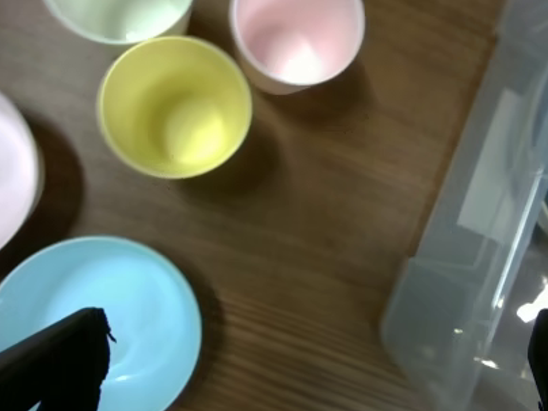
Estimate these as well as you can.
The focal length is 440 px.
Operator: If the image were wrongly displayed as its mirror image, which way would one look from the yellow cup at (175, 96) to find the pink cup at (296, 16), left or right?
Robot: left
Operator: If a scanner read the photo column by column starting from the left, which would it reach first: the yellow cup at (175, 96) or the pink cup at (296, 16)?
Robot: the yellow cup
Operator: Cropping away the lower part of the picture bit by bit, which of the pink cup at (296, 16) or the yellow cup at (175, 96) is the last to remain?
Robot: the pink cup
